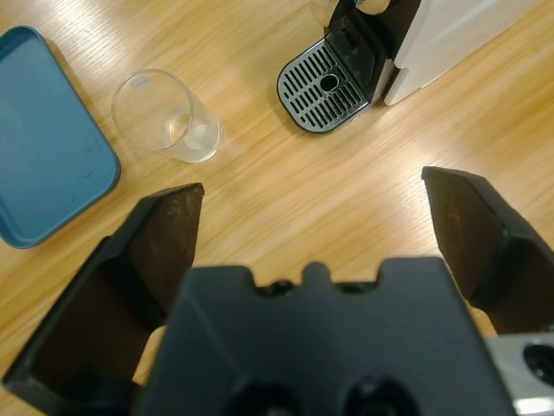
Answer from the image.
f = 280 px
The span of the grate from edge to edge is 7.3cm.
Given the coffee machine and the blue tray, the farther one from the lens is the blue tray.
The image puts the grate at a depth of 29.7cm.
